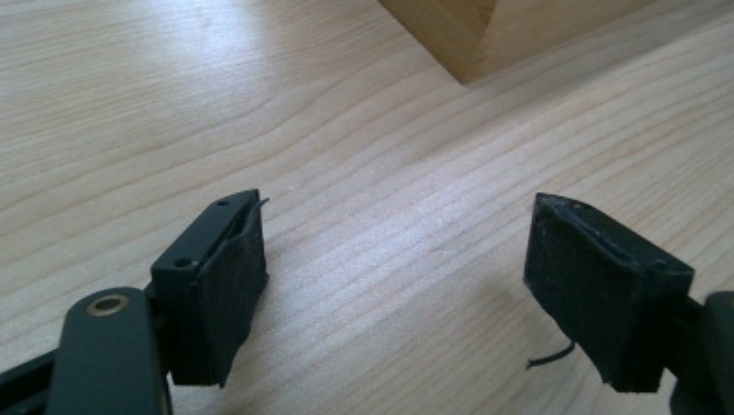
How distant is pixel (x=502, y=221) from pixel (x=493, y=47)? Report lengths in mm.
Approximately 60 mm
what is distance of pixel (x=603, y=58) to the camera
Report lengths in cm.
Approximately 16.3 cm
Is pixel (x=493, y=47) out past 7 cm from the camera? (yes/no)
Yes
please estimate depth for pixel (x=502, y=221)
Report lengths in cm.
Approximately 12.1 cm
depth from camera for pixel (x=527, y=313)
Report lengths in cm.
Approximately 10.8 cm
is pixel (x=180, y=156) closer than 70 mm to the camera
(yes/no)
No
